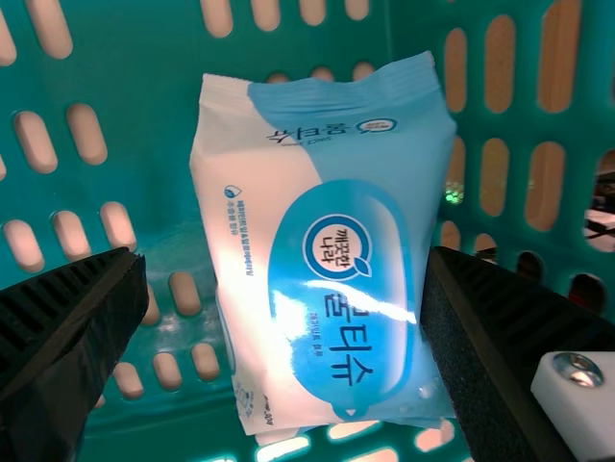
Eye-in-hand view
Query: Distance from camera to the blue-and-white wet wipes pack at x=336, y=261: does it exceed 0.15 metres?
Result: nope
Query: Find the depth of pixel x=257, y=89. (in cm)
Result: 12.5
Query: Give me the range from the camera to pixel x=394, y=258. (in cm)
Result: 11.0
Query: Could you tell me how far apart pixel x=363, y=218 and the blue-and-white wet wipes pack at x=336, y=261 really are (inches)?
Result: 0.6
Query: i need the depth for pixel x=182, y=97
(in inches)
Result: 5.4
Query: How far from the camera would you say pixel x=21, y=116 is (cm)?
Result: 13.0
